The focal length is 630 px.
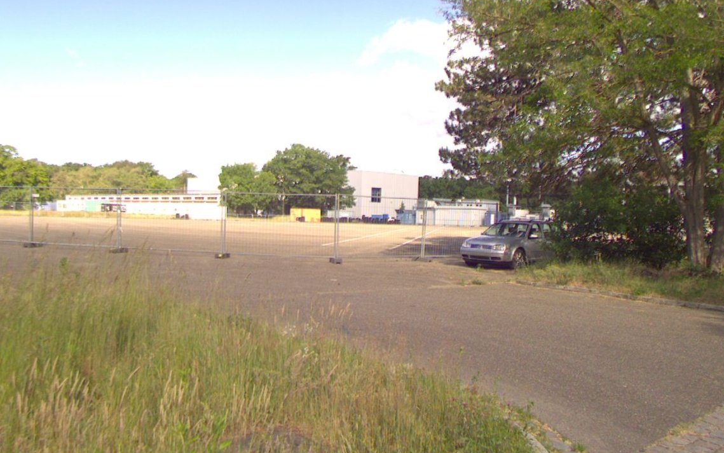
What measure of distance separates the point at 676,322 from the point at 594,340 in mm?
2531

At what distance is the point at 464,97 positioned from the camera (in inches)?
915

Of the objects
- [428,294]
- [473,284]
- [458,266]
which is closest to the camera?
[428,294]

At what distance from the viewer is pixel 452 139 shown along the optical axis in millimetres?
26469

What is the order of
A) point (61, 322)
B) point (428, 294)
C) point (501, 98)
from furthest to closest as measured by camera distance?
point (501, 98)
point (428, 294)
point (61, 322)

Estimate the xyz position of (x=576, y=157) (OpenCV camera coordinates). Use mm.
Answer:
(7996, -2492, 24682)

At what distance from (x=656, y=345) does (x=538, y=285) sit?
6.85 meters

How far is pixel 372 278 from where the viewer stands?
14678 mm

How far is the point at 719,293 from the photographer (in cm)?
1270

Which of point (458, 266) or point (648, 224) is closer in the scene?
point (648, 224)

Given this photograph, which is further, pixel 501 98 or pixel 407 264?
pixel 501 98

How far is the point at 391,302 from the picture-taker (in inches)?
421

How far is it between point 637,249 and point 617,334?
9.41 metres

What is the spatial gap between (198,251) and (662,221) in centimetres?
1353

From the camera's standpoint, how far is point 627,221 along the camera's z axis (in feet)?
51.1

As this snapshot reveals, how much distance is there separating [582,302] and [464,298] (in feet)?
7.08

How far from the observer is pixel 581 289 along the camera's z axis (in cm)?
1428

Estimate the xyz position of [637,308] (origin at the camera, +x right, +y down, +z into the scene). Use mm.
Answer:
(4779, 1370, 11587)

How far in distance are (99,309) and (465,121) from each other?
75.3 ft

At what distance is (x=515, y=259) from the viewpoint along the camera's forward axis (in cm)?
1853

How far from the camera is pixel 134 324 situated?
562cm

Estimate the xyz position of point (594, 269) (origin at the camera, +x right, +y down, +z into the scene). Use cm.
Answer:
(522, 94, 1492)
